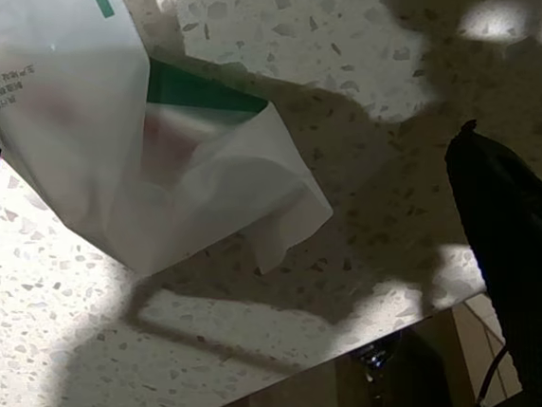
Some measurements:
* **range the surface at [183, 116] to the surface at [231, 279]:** 66 millimeters.
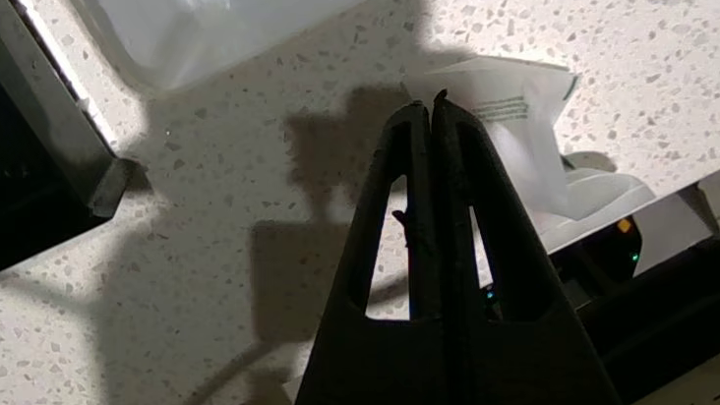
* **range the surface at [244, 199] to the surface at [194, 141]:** 30 millimeters.
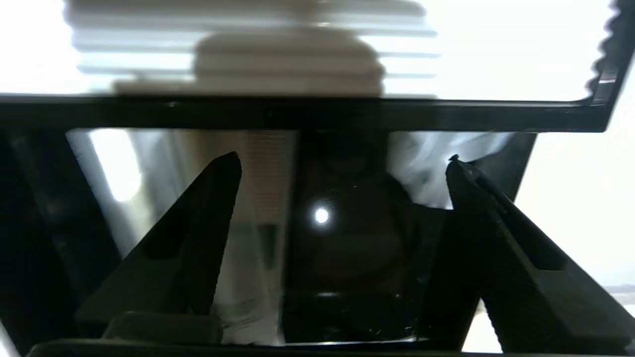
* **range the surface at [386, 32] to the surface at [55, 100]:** 90 millimeters.
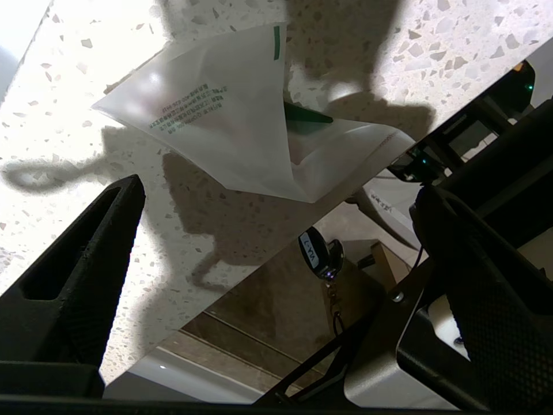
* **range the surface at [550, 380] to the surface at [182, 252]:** 146 millimeters.
